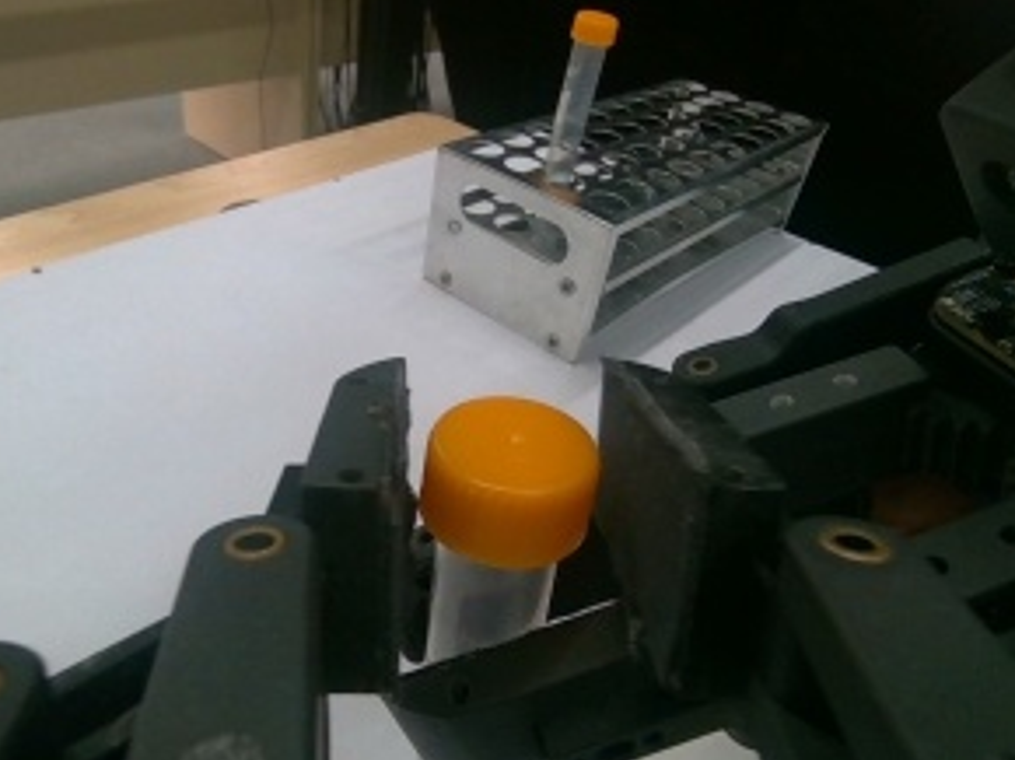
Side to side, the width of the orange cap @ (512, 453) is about 2.0cm.
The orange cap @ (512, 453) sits 9.0cm from the camera.
